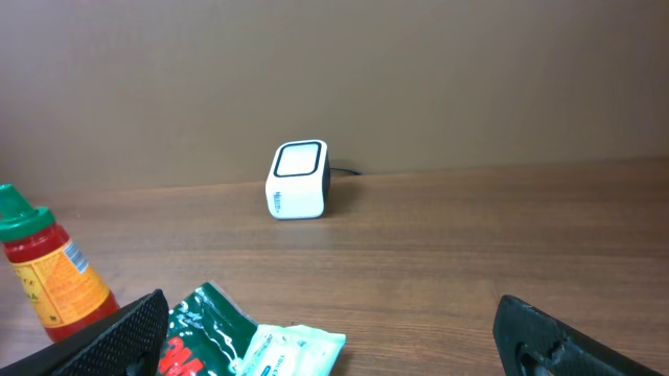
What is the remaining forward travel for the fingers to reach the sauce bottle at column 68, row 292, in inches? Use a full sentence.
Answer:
Projected onto the approach axis, the distance from the fingertips to the sauce bottle at column 68, row 292 comes to 6.7 in.
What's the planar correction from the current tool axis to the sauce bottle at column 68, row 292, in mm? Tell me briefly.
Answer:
The gripper should go 246 mm left and 149 mm down.
